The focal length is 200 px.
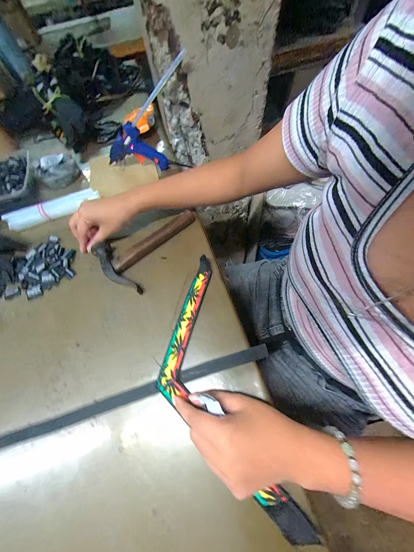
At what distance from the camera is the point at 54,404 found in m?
0.26

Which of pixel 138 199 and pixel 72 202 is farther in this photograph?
pixel 72 202

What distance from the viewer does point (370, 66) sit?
0.15 metres

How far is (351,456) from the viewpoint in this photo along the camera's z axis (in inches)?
7.31

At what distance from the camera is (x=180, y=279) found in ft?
1.11

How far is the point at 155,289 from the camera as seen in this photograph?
0.33 m

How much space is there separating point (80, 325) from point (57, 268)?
0.12 m

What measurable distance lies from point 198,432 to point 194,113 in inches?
20.40

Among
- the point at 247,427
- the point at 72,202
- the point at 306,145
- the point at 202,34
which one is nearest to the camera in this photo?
the point at 247,427

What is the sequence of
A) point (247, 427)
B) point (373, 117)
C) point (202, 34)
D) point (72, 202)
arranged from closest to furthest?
point (373, 117)
point (247, 427)
point (202, 34)
point (72, 202)

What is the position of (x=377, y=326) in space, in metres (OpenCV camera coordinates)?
(0.143, 0.042, 0.166)

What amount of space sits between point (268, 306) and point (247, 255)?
1.388 feet

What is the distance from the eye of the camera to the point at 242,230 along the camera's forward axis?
74.3 centimetres

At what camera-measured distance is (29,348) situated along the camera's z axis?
307 millimetres

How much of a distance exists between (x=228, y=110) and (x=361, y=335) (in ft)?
1.51

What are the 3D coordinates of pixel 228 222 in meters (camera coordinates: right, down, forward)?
(0.076, -0.189, 0.705)

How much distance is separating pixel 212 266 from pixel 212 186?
0.458 feet

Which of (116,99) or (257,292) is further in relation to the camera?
(116,99)

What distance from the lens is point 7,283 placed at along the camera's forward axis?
0.35 metres

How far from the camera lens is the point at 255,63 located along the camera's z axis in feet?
1.16

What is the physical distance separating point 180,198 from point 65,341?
0.970ft

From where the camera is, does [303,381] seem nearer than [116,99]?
Yes

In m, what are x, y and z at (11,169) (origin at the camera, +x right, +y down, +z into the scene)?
(-0.489, -0.267, 0.497)
